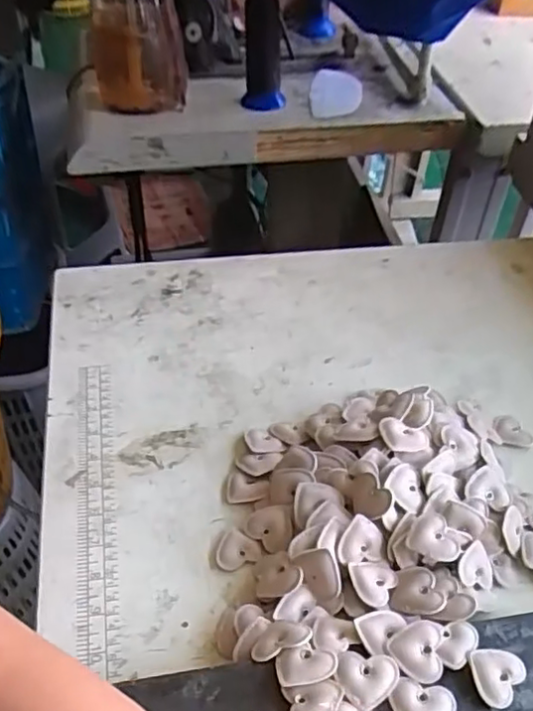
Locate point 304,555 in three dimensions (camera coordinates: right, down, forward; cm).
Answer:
(2.2, 11.9, 34.8)

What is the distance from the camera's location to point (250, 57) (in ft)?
3.111

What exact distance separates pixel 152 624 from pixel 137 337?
275 mm

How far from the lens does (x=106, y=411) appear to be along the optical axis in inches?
19.36

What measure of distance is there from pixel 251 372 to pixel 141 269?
17.9 centimetres

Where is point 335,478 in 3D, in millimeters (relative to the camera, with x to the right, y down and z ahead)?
(45, 82, 394)

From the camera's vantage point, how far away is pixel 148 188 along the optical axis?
2.346 m

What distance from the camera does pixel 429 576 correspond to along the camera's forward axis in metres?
0.346

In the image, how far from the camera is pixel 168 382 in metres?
0.519

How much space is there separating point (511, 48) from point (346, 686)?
1075 millimetres

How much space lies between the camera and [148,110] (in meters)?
0.951

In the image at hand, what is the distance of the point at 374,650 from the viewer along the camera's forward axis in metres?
0.302

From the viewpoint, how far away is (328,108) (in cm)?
95.6

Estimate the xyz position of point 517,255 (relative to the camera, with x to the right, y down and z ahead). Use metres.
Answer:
(0.247, -0.086, 0.652)

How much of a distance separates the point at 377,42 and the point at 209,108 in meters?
0.277

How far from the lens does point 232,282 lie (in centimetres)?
62.4

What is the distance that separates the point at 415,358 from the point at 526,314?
129mm
